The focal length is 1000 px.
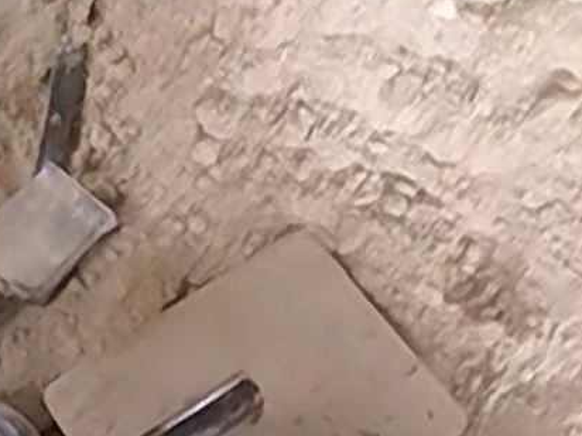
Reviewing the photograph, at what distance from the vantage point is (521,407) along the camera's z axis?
25.57 inches

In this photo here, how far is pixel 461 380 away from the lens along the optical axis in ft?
2.157

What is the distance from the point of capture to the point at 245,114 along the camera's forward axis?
64.9 centimetres

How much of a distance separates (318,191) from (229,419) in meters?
0.178

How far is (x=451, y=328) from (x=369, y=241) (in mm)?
75

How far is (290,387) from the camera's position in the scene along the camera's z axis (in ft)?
2.045

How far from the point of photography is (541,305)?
65.1 cm

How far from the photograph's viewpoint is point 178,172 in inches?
24.77

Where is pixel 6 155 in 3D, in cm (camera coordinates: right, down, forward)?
(-19.9, -4.4, 68.3)

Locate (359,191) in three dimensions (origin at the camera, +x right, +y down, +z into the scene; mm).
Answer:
(44, -18, 665)

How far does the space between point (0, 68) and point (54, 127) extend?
0.227ft

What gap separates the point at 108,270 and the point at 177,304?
0.163 ft

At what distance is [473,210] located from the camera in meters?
0.664

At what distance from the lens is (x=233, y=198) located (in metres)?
0.644

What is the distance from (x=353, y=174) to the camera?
0.666m

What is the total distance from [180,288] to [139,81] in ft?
0.471

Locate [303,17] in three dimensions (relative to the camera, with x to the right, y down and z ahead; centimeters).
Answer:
(0.7, -12.5, 63.0)

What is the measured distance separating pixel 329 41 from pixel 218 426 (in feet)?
0.827
